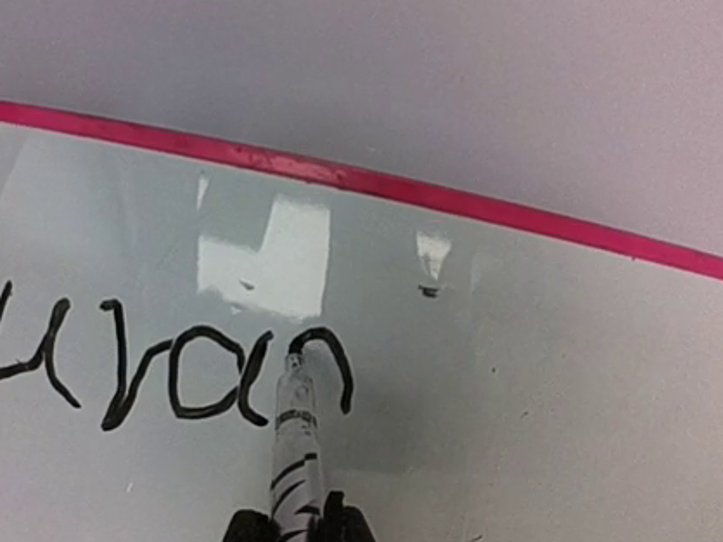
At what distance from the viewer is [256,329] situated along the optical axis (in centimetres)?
13.9

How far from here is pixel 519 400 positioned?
13.9 cm

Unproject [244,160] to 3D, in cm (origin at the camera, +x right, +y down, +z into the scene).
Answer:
(-2.7, -2.6, 13.5)

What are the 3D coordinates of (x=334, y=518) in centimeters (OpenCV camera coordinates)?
(-0.4, 3.9, 8.9)

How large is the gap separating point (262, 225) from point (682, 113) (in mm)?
405

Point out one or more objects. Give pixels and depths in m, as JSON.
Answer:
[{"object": "marker", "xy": [294, 468], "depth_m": 0.106}]

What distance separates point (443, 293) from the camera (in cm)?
13.7

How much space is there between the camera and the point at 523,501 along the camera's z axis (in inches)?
5.57

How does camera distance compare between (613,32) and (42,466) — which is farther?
(613,32)

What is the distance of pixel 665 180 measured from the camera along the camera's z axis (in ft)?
1.471

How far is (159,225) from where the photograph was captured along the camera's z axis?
0.447ft

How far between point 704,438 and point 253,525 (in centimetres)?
12.1

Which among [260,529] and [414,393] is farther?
[414,393]

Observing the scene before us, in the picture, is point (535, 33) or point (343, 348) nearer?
point (343, 348)

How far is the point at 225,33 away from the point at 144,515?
427mm

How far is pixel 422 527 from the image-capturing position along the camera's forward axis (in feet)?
0.468

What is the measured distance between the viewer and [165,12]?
471 millimetres
